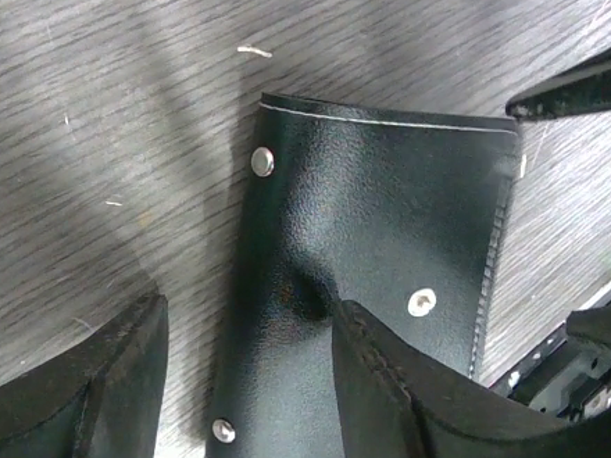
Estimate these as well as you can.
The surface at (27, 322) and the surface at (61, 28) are 6.4 cm apart.
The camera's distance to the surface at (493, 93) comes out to 20.1 cm.
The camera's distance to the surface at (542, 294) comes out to 26.6 cm.
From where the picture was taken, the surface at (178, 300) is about 15.2 cm away.
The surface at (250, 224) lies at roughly 14.5 cm from the camera.
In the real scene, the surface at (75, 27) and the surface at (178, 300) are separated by 7.0 cm, point to point.
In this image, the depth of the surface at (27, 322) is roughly 12.9 cm.
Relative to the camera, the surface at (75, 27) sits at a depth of 11.6 cm.
